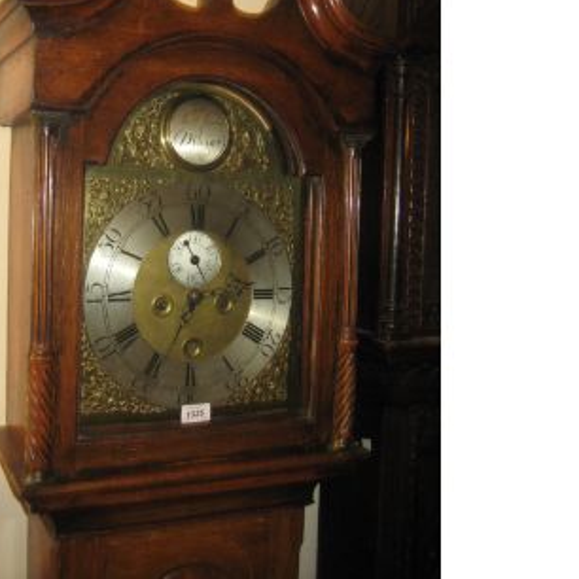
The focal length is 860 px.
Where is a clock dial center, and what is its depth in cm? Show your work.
Pixel: (190, 296)
Edge pixels: (184, 360), (195, 231)
Apparent size = sqrt((195 - 184)^2 + (360 - 231)^2) = 129 px
Physical size ≈ 16.5 cm
Depth = focal length * physical size / apparent size = 860 * 16.5 / 129 = 110.0 cm
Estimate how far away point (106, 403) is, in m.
1.070
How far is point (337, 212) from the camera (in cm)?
114.6
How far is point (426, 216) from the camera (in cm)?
123.7
